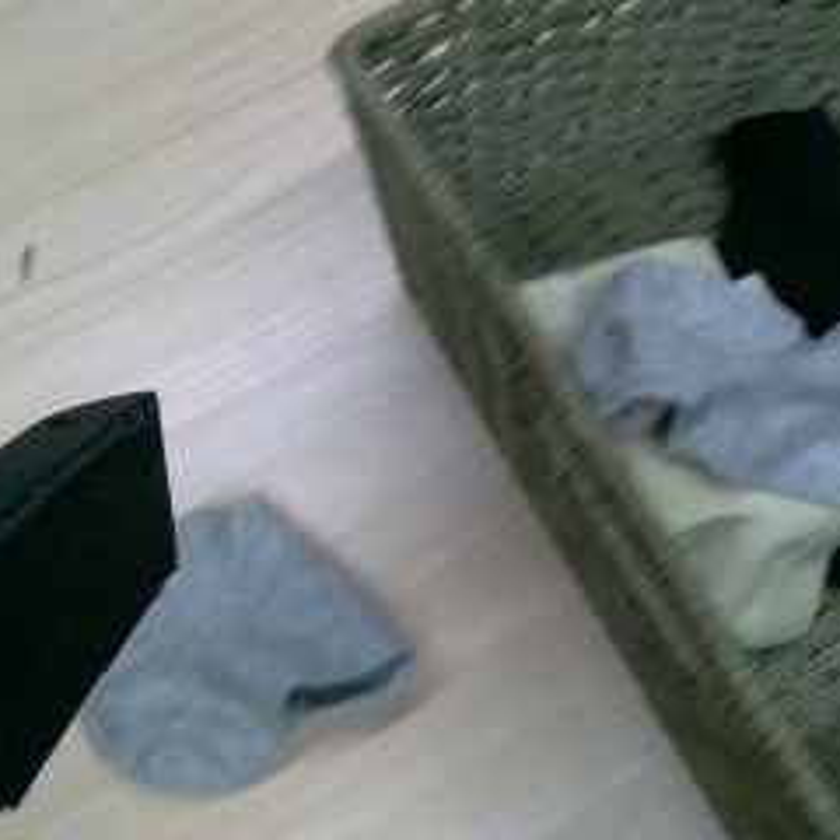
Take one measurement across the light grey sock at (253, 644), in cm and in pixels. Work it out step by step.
Physical size ≈ 9.6 cm
Edge pixels: (126, 772), (334, 564)
Apparent size = √((334 - 126)² + (772 - 564)²) = 294 px
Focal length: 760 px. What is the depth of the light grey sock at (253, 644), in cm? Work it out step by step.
Depth = focal length × physical size / apparent size = 760 × 9.6 / 294 = 24.8 cm
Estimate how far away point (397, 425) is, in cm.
27.8
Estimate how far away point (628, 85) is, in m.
0.258
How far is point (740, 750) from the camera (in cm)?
16.7
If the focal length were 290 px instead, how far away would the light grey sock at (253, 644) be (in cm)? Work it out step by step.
Depth = focal length × physical size / apparent size = 290 × 9.6 / 294 = 9.5 cm
